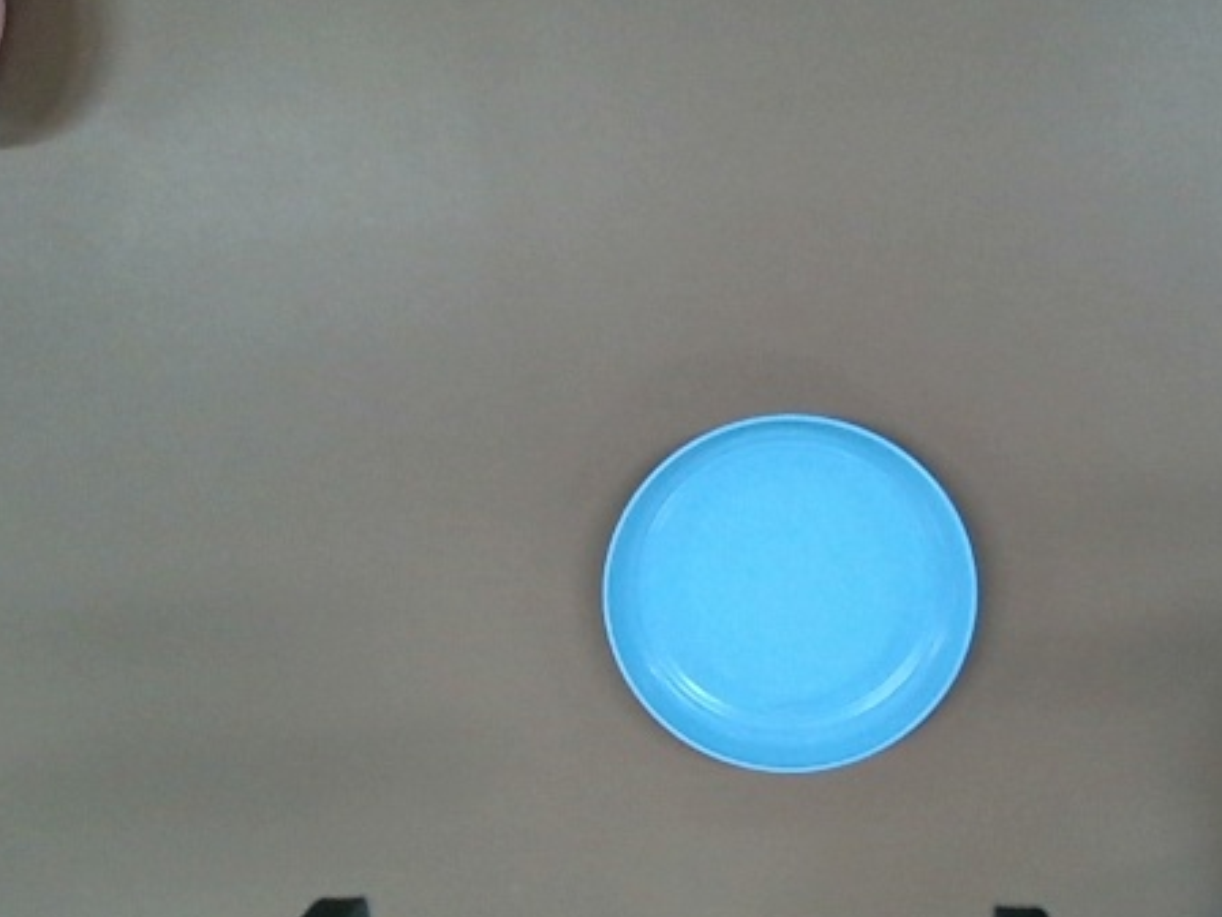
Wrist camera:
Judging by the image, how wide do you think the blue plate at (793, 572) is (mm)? 197
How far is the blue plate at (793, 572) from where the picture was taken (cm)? 56.9
